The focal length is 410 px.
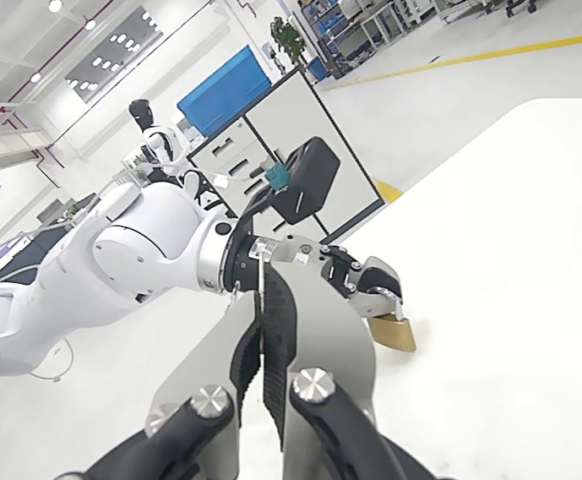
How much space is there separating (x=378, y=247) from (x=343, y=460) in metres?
0.496

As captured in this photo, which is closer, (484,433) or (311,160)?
(484,433)

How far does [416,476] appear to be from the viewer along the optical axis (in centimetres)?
7.6

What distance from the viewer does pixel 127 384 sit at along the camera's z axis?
256.2 cm

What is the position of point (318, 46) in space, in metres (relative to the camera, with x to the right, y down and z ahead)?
(0.341, -2.456, 5.518)

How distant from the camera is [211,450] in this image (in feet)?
0.250

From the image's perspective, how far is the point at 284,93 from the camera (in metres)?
1.995

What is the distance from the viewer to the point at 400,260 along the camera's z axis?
49.7cm

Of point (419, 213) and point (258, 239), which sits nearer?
point (258, 239)

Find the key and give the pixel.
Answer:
[258, 280]

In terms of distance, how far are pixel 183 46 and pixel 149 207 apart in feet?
19.719

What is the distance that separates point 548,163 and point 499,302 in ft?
0.663

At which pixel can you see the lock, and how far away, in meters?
[396,335], 0.365 meters

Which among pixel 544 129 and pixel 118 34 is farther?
pixel 118 34

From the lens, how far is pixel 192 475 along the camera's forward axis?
0.073m

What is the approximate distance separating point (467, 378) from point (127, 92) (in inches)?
240.68

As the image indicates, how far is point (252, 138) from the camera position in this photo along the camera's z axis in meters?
2.024

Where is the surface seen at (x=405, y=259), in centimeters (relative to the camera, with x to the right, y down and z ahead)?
(13.4, 2.2, 49.6)

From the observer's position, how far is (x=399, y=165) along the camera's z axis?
2.760m
